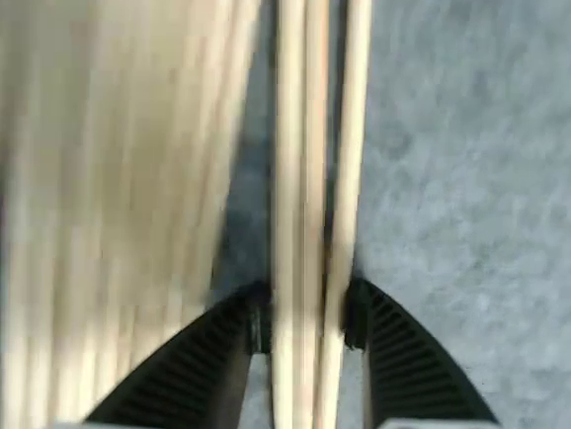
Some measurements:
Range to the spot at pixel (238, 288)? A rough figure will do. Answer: 12 centimeters
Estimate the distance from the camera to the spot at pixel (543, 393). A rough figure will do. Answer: 13 centimeters
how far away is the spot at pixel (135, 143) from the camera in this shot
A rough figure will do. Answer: 11 centimeters
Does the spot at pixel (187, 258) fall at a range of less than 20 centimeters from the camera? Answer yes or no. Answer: yes
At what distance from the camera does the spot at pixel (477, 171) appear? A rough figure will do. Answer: 12 centimeters
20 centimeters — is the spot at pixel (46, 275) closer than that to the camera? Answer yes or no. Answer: yes
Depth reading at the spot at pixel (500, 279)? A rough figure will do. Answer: 12 centimeters
